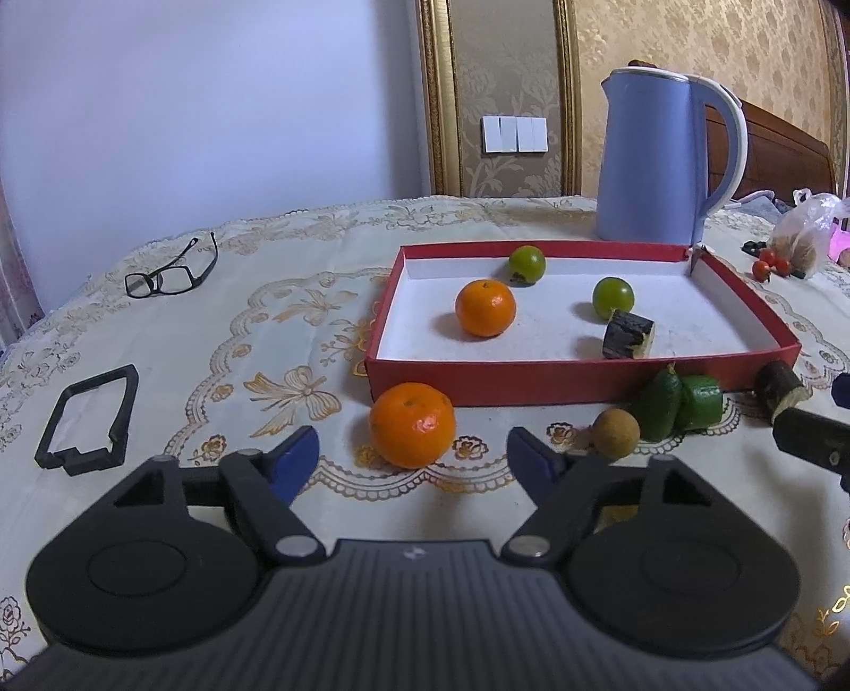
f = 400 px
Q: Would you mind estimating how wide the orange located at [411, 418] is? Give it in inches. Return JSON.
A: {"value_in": 1.6}
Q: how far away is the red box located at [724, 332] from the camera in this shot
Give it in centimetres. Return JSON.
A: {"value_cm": 26.1}
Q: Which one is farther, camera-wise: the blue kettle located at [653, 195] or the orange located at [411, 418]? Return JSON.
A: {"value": "blue kettle"}
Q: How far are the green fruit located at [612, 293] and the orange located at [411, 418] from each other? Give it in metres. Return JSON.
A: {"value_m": 0.196}
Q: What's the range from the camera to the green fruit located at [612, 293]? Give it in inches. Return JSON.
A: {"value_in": 11.0}
